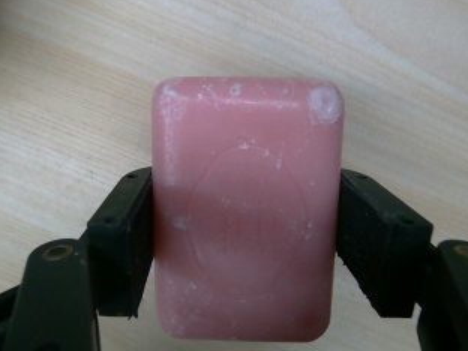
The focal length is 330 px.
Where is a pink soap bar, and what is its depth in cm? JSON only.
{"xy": [248, 131], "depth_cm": 7.9}
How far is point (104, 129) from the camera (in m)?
0.15
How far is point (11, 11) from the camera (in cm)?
14.3
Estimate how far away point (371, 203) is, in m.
0.08
